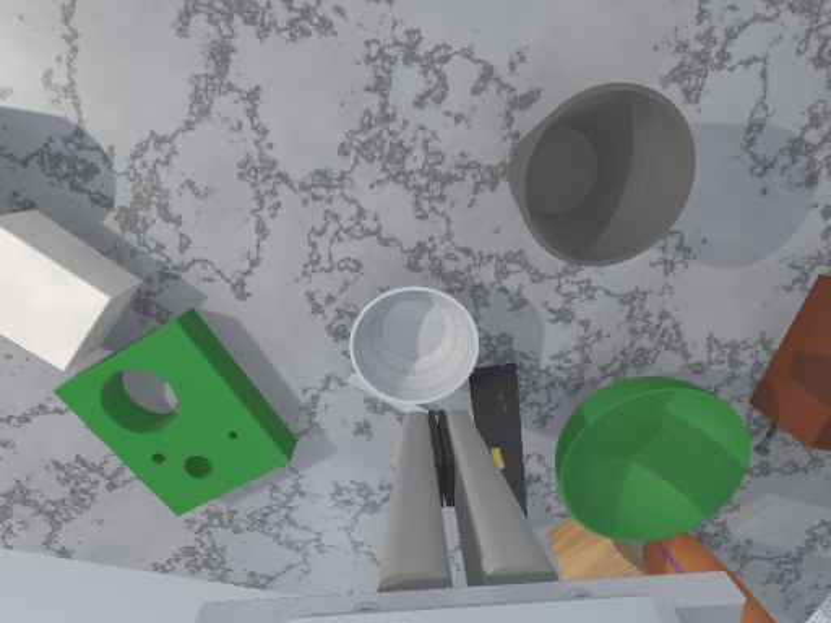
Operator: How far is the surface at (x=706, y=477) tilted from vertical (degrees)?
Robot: 20
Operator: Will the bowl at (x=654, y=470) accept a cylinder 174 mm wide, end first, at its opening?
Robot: No.
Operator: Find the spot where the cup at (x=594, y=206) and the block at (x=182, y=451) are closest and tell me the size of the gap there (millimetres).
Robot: 214
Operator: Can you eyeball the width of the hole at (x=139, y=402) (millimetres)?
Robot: 51
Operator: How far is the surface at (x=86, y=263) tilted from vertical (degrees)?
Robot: 0
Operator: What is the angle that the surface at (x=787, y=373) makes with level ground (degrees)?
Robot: 90
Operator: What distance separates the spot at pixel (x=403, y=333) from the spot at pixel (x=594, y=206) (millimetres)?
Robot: 144
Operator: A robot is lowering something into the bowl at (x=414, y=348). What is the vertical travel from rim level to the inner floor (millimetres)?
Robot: 30
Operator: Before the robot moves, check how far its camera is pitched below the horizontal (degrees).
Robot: 69
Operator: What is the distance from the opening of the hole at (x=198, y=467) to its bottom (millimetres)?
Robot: 10
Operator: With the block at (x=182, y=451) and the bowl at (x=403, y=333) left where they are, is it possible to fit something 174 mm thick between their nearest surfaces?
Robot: No.
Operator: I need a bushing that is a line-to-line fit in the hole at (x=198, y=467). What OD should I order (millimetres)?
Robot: 21
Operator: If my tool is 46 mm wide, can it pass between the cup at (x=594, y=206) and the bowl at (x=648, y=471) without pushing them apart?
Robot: Yes.
